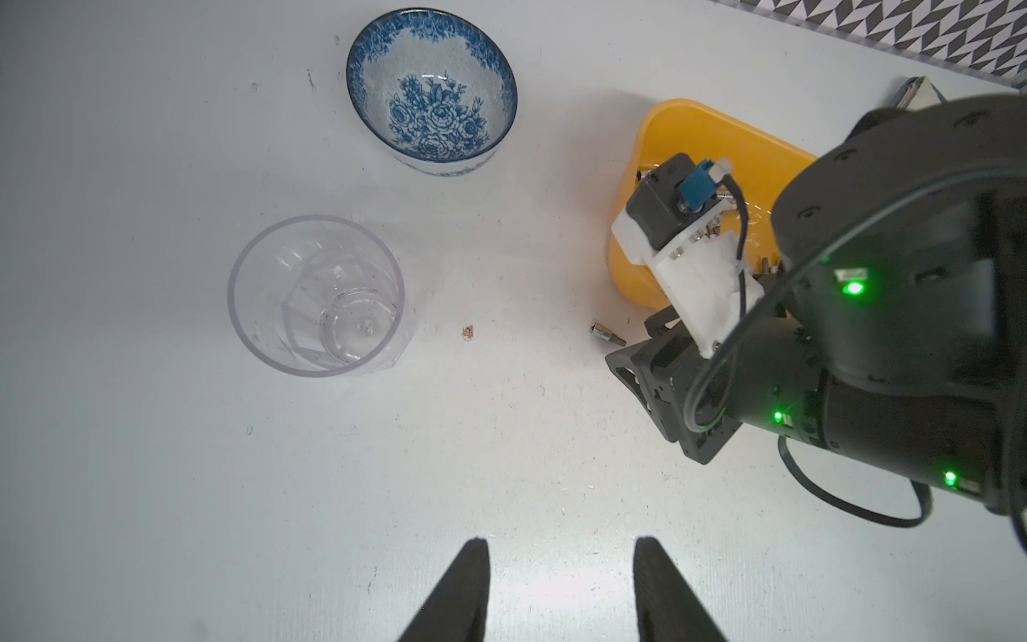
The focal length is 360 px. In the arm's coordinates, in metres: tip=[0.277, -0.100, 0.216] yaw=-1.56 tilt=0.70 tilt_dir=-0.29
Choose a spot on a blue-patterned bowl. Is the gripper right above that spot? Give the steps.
Blue-patterned bowl: at (429, 76)
Where the gripper would land: (471, 452)
Error right in the image ≈ -0.045 m
Error up in the image ≈ 0.288 m
Image right, in the arm's axes = (cos(yaw), sin(yaw)) = (cos(-1.56), sin(-1.56)) = (0.011, -1.000)
Image up, in the arm's axes = (-sin(yaw), cos(yaw)) = (1.000, 0.011)
Move = error right × image right + error up × image up = -0.045 × (0.011, -1.000) + 0.288 × (1.000, 0.011) = (0.288, 0.048) m
Target = tip + move = (0.277, -0.100) + (0.288, 0.048) = (0.565, -0.052) m
Length of the move = √(0.288² + 0.048²) = 0.292 m
Lined up (within 0.02 m)? 0.292 ≥ 0.02, so no
